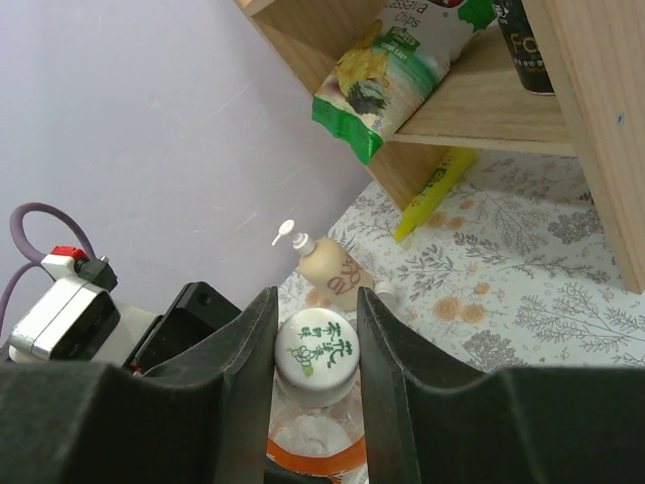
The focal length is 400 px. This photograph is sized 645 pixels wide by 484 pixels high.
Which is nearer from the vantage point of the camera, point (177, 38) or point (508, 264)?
point (508, 264)

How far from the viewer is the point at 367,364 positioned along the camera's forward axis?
117 millimetres

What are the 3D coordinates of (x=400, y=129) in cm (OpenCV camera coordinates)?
(9.8, -14.7, 49.9)

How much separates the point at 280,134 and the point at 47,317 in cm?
66.5

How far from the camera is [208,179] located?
759 mm

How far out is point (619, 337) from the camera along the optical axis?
401 mm

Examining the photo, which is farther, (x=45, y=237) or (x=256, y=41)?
(x=256, y=41)

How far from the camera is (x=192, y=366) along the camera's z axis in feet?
0.249

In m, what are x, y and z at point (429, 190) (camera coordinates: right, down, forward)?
(0.186, -0.098, 0.687)

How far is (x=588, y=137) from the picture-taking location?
295 millimetres

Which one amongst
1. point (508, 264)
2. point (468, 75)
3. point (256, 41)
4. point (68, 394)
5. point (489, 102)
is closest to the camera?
point (68, 394)

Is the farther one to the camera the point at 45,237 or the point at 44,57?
the point at 45,237

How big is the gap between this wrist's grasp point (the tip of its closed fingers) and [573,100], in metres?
0.252

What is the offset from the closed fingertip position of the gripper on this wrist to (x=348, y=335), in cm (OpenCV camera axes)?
(1.0, 1.1, -1.6)

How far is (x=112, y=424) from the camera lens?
3.9 centimetres

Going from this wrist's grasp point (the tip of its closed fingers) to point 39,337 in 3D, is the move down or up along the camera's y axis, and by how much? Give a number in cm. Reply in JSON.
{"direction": "down", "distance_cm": 2.3}

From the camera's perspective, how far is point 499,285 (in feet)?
1.720

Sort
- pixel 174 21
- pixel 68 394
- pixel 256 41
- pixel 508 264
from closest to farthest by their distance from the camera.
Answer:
pixel 68 394, pixel 508 264, pixel 174 21, pixel 256 41

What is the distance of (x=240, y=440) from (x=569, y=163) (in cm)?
64.1

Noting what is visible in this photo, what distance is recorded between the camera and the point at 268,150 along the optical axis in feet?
2.616

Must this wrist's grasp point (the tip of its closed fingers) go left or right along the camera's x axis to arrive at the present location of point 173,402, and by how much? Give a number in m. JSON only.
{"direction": "left", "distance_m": 0.016}

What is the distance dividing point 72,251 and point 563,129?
0.372m

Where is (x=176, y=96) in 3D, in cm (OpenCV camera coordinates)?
(-25.7, -26.4, 69.2)

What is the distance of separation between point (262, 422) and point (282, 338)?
0.030m

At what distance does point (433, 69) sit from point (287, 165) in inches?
16.06

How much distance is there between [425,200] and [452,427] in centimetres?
66.1

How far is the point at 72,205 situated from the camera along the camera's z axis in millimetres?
666
